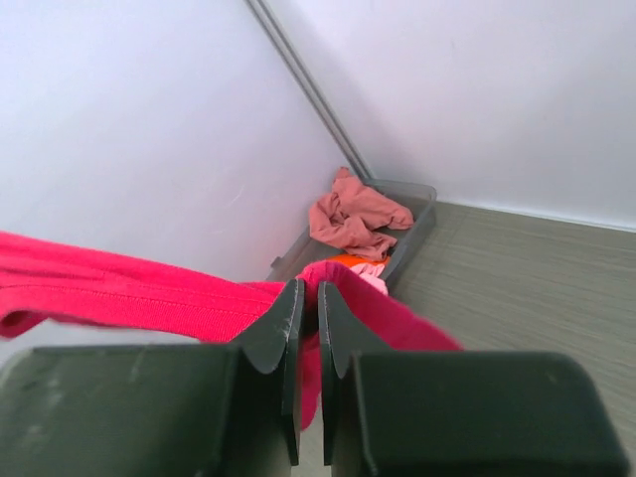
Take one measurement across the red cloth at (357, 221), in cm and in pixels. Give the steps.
Actual span ~ 17.1 cm
Endpoints: (340, 247), (377, 192)
Span in the image = sqrt((377 - 340)**2 + (247 - 192)**2) = 66 px
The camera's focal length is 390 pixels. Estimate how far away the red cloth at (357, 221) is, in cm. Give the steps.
Depth = focal length * actual span / span in the image = 390 * 17.1 / 66 = 101.0 cm
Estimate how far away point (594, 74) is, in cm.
51.4
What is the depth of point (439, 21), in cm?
59.6
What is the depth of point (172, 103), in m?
0.751
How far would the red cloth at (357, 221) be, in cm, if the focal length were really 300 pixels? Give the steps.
Depth = focal length * actual span / span in the image = 300 * 17.1 / 66 = 77.7 cm
